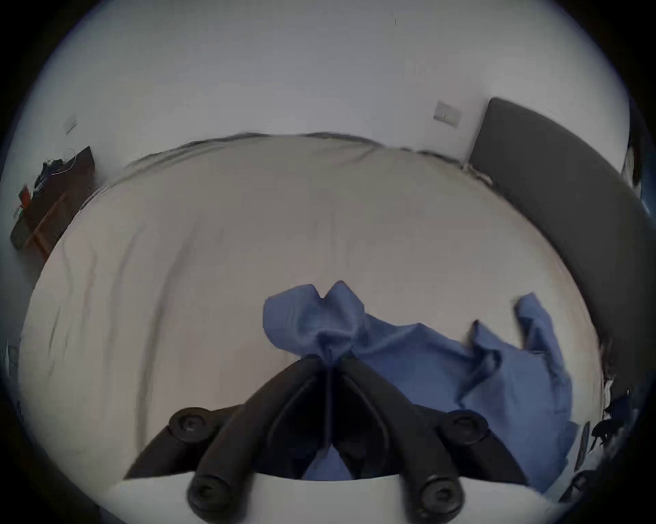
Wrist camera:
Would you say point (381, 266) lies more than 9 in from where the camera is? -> yes
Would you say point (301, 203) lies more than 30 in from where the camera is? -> no
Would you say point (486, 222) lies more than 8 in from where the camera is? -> yes
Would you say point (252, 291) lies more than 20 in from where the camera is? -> no
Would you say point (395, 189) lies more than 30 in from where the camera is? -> no
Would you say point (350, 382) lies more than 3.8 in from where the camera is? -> no
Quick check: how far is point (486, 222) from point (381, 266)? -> 18.9 in
